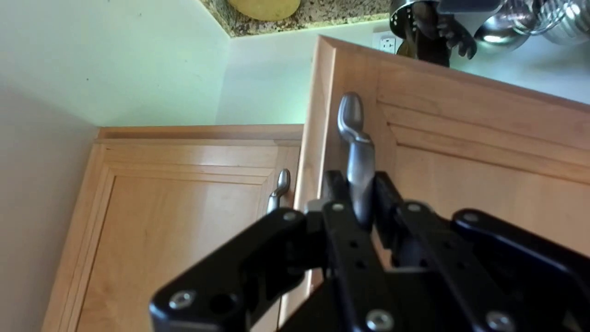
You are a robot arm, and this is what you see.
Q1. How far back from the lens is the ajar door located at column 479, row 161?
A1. The picture puts the ajar door located at column 479, row 161 at a depth of 20.5cm.

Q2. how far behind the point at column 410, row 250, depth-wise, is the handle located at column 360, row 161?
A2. Relative to the point at column 410, row 250, the handle located at column 360, row 161 is further back by 3.8cm.

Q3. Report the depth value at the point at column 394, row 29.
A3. From the lens, the point at column 394, row 29 is about 68.3cm away.

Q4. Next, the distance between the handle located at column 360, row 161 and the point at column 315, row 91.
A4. The estimated distance from the point at column 315, row 91 to the handle located at column 360, row 161 is 5.8cm.

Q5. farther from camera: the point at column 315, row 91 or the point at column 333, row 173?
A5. In terms of distance to the camera, between the point at column 315, row 91 and the point at column 333, row 173 the larger belongs to the point at column 315, row 91.

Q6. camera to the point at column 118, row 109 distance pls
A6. The depth of the point at column 118, row 109 is 59.6cm.

